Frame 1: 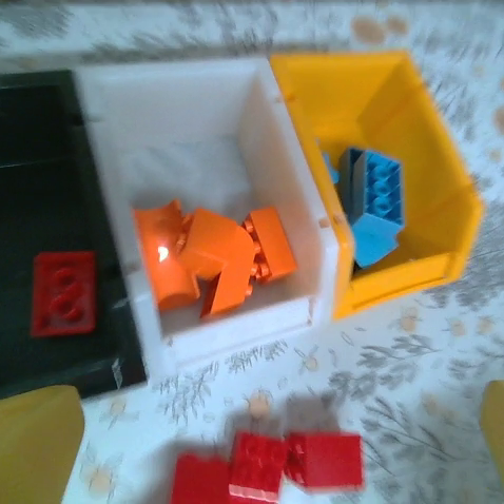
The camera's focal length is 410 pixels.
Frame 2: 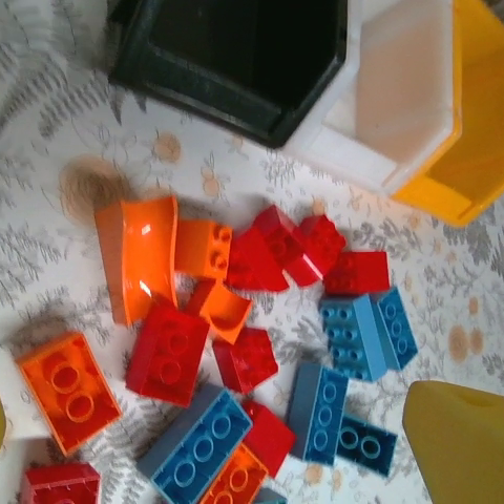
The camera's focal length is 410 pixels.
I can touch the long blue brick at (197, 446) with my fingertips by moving 0.1 cm left, 13.0 cm down and 9.2 cm forward.
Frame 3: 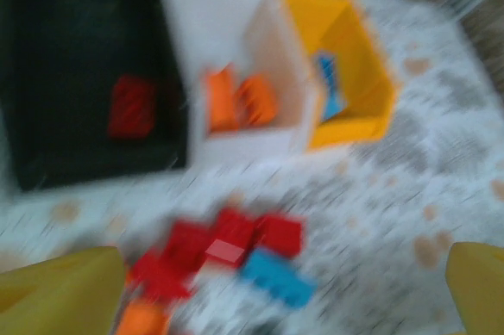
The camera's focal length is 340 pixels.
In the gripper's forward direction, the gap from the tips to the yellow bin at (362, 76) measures 33.0 cm.
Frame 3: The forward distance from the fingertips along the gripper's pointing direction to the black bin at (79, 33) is 24.7 cm.
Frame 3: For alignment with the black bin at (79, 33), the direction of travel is left.
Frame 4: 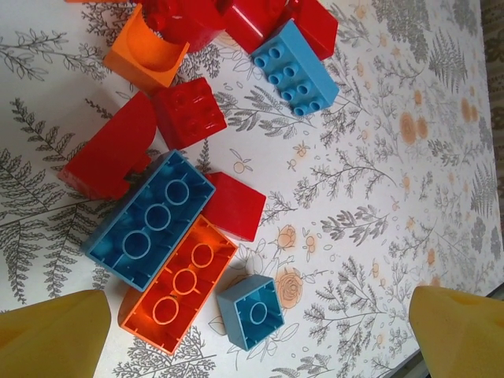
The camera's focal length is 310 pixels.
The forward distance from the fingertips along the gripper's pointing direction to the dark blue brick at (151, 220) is 6.0 cm.
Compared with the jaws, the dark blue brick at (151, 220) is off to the left.
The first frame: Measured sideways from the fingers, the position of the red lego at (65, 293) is 12.7 cm left.
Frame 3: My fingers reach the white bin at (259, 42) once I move 2.4 cm left, 0.4 cm up and 30.9 cm forward.
